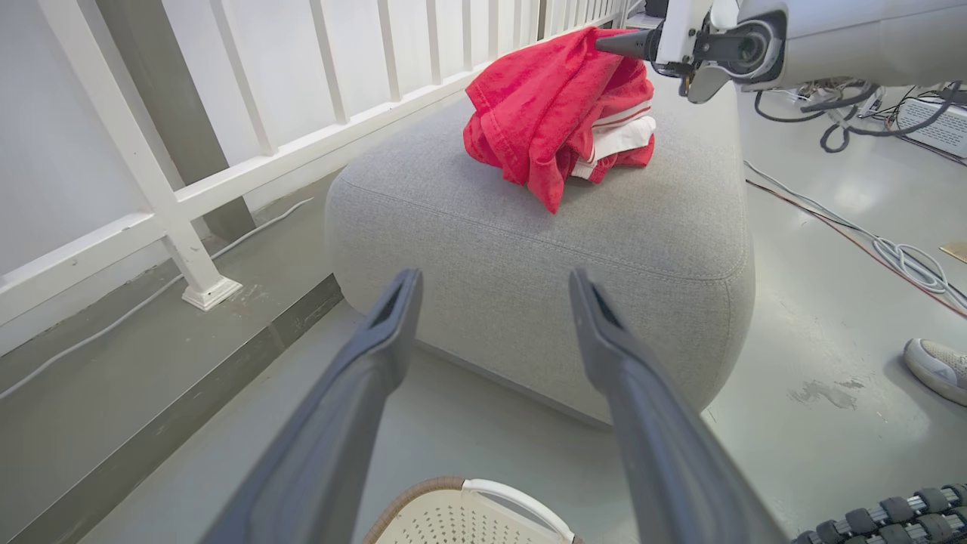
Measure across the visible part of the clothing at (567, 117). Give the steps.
Physical size ≈ 20.3 cm
Opposite edges: (475, 158), (649, 81)
Size in pixels = sqrt((649 - 475)^2 + (158 - 81)^2) = 190 px
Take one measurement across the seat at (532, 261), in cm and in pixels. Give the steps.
Physical size ≈ 52.7 cm
Opposite edges: (336, 280), (753, 241)
Size in pixels = sqrt((753 - 336)^2 + (280 - 241)^2) = 419 px
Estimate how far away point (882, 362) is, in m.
0.647
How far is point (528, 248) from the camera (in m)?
0.378
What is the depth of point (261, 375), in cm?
59.5
